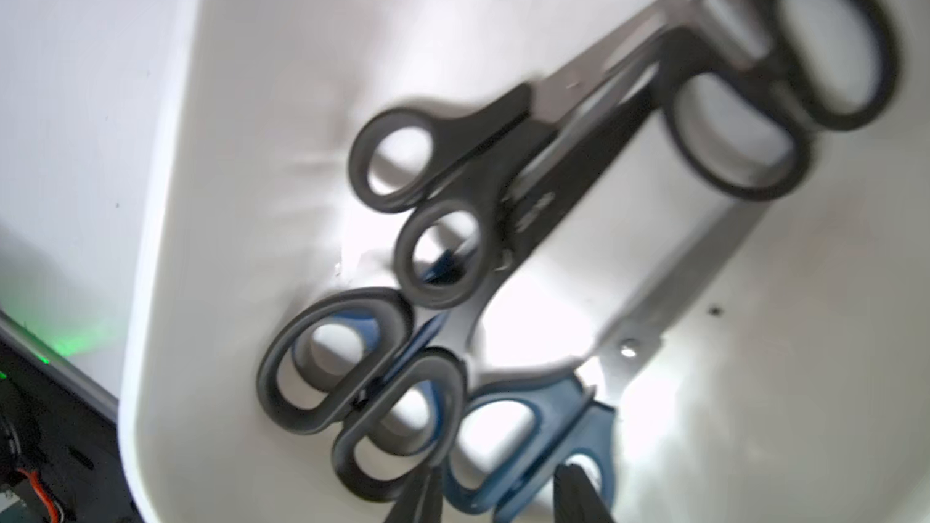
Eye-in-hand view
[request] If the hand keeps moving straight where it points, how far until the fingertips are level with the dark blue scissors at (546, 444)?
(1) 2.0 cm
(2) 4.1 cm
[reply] 2
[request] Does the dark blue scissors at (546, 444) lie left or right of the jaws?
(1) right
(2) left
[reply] 1
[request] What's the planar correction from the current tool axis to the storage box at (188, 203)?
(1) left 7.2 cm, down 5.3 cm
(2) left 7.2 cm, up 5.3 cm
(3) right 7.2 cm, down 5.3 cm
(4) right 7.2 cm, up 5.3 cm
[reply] 2
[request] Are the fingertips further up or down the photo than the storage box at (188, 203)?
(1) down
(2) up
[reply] 1
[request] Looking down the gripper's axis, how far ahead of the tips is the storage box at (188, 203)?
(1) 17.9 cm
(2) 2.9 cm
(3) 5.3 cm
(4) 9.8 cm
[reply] 2
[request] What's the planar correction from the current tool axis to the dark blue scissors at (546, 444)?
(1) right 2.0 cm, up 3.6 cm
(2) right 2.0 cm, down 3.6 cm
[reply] 2
